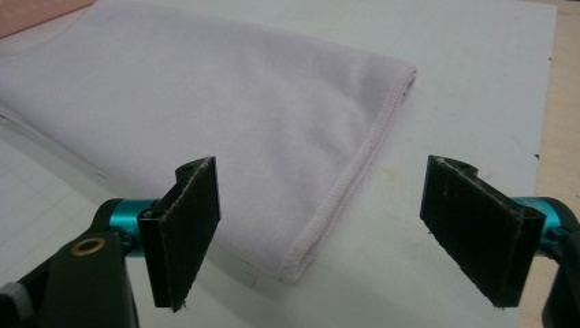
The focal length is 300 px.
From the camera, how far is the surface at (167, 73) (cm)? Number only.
26.8
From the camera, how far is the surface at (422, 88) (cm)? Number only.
23.0
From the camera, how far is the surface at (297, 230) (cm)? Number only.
15.4
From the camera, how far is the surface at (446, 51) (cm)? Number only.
26.4
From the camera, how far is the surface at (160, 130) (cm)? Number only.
21.8
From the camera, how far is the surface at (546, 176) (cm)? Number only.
16.7
